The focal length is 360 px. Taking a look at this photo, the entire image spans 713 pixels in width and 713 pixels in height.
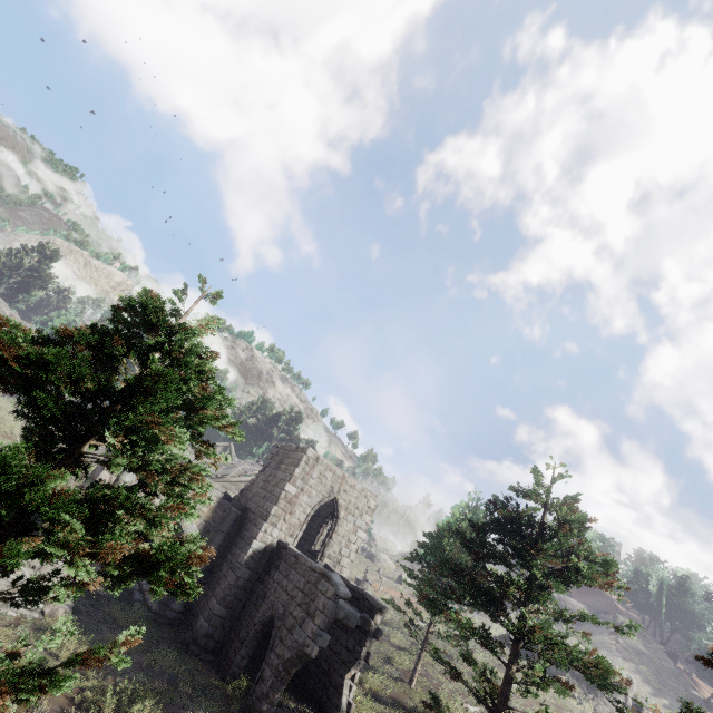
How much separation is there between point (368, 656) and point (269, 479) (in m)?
9.63

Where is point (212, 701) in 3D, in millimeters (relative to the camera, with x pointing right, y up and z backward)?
(-4970, -11878, -12281)

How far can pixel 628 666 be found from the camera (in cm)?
4403

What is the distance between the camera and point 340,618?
1309cm

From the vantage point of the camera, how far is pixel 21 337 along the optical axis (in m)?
5.31

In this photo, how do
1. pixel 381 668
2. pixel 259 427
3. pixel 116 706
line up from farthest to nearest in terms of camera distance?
pixel 259 427
pixel 381 668
pixel 116 706

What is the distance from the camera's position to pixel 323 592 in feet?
43.9

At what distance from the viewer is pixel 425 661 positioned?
23094mm

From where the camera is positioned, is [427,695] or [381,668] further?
[381,668]

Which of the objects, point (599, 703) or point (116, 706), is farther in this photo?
point (599, 703)

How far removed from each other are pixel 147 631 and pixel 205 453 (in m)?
14.1

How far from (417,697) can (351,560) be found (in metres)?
6.74

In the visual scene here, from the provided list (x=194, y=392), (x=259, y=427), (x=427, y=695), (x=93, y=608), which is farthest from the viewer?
(x=259, y=427)

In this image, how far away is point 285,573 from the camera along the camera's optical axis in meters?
15.8

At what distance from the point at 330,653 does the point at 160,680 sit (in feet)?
21.4

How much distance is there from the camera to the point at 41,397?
538 centimetres

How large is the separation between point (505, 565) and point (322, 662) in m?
9.23

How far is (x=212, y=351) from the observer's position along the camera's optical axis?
7.54 meters

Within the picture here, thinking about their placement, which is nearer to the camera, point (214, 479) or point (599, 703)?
point (214, 479)

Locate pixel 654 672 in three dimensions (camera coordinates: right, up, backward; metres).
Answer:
(36.81, -39.01, -44.03)

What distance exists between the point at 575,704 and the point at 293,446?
3065 centimetres

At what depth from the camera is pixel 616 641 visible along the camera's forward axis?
49.8 meters

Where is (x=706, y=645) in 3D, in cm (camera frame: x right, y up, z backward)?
(4309, -3555, -4384)
